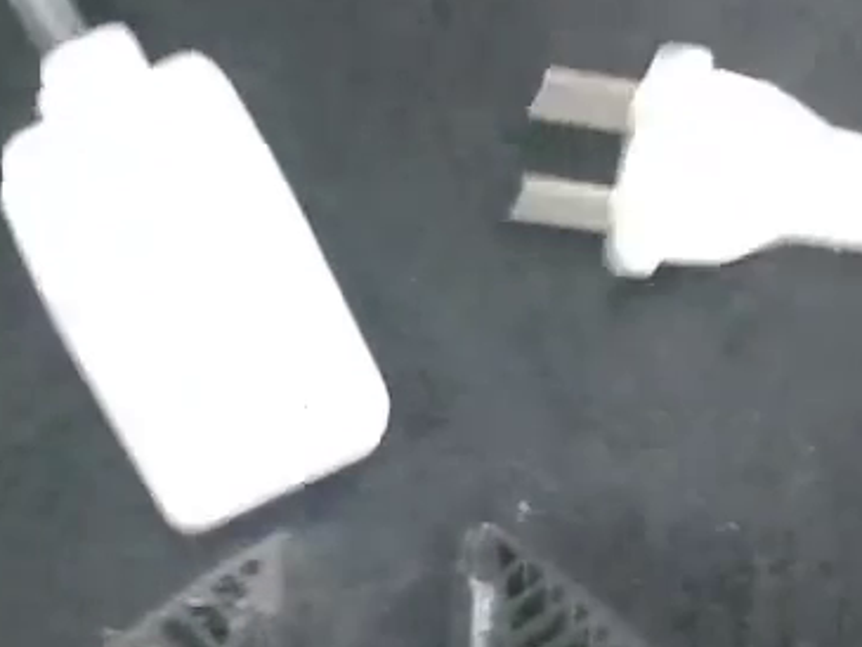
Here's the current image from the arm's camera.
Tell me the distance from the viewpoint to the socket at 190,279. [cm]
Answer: 12.8 cm
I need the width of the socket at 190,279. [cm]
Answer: 3.3 cm
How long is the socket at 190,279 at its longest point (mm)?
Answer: 60 mm
